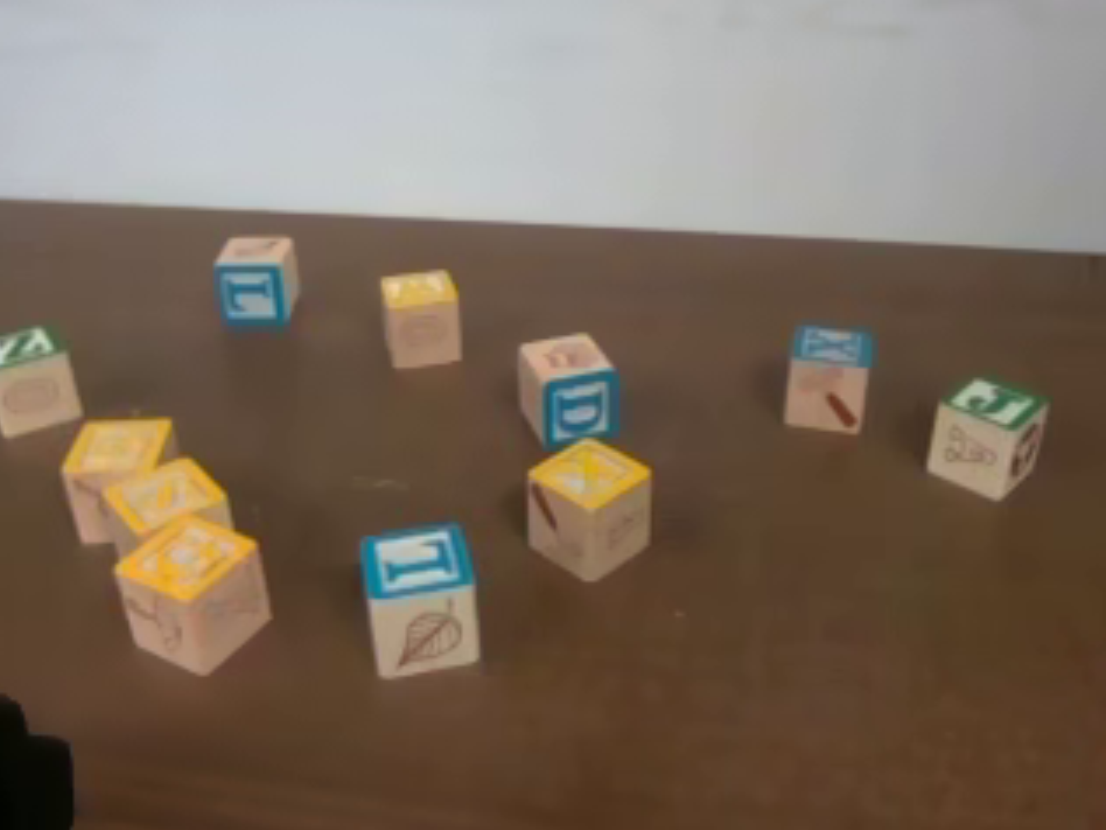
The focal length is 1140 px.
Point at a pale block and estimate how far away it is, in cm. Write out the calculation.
Location: (586, 481)
Edges: (591, 443), (591, 579)
Apparent span = 579 − 443 = 136 px
Physical span ≈ 4.4 cm
Distance = focal length × physical span ÷ apparent span = 1140 × 4.4 ÷ 136 = 36.9 cm
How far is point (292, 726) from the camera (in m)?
0.318
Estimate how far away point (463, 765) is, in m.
0.306
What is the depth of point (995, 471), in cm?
40.6
